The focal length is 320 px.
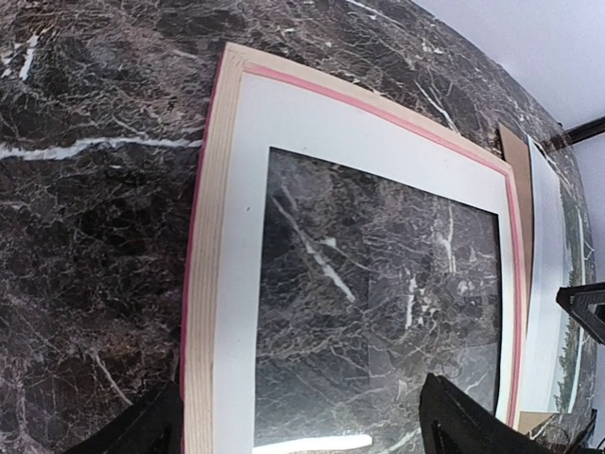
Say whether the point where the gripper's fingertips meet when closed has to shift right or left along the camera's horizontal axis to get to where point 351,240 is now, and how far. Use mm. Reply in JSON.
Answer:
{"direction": "right", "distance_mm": 36}

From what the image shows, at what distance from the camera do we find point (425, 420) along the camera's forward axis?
0.282 feet

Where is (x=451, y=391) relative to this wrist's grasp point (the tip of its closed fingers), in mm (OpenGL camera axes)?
(42, 8, 16)

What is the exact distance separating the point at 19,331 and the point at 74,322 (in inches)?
1.31

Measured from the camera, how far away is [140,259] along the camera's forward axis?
0.156 meters

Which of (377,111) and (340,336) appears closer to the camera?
(340,336)

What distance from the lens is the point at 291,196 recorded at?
202mm

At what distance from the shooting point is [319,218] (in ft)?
0.681

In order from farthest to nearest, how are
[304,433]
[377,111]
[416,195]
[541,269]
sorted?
[541,269] → [416,195] → [377,111] → [304,433]

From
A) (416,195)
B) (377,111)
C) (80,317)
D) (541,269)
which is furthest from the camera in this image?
(541,269)

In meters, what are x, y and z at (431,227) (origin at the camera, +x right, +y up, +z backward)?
(0.114, 0.001, -0.255)

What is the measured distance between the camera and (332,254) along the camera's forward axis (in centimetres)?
20.7

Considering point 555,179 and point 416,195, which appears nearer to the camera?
point 416,195

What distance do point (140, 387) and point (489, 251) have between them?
32.3 cm

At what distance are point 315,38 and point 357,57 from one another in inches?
1.72

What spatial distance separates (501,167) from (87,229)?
1.240 feet

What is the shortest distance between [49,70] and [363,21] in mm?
285

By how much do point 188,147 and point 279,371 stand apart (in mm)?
141

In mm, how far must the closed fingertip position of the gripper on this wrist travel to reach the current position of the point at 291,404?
96

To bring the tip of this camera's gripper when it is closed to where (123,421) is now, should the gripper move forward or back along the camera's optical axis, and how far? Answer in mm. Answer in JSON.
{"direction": "back", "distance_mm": 28}

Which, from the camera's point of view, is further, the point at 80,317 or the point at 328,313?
the point at 328,313

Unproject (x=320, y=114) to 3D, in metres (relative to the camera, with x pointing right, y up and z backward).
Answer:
(0.018, 0.077, -0.211)

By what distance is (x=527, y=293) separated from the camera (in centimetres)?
31.2

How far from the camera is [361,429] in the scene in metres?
0.191

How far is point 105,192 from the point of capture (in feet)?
0.504

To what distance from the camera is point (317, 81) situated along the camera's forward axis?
20.6cm

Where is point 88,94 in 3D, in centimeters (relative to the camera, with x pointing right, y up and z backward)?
(-12.4, 8.1, -15.6)
